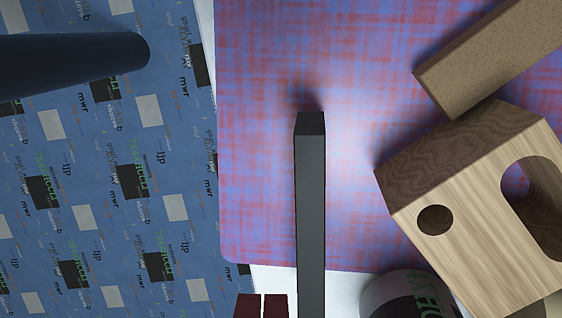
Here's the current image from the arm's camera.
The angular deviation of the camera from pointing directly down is 20°.
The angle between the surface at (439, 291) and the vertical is 0°.
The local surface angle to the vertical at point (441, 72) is 90°.
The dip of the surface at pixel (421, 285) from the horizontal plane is 90°.
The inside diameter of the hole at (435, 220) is 0.017 meters.
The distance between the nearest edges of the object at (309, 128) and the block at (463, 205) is 0.032 meters.
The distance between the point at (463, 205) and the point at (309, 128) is 0.083 meters.
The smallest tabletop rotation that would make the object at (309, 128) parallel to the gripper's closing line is 86°.
